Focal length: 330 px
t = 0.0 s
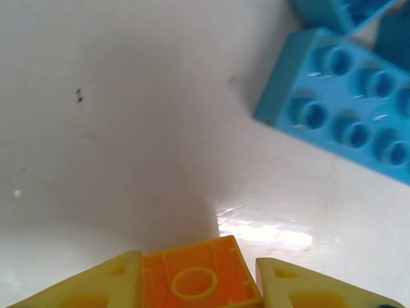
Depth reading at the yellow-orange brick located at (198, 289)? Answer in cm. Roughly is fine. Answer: That's 9 centimetres.
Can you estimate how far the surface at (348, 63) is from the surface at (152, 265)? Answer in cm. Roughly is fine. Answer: Best guess: 8 centimetres.
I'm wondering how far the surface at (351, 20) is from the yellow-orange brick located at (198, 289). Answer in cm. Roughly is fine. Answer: About 9 centimetres apart.
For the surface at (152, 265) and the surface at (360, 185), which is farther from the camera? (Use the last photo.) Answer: The surface at (360, 185) is deeper.
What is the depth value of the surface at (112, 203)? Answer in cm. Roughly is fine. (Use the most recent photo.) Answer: Close to 11 centimetres.
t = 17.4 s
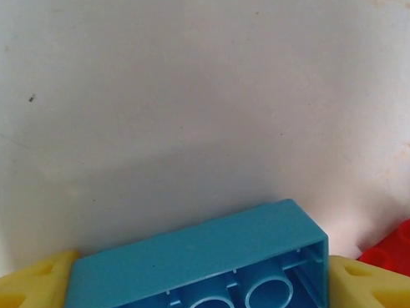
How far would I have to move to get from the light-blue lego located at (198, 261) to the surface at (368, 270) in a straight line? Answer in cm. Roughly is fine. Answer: About 4 centimetres, straight-line.
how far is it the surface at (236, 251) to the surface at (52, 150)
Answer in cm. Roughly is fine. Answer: About 5 centimetres, straight-line.
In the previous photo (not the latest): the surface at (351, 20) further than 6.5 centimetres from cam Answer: Yes
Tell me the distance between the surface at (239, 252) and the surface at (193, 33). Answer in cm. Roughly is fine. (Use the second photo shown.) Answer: Just about 5 centimetres.
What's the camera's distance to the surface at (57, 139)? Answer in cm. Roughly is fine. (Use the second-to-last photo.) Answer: Approximately 10 centimetres.
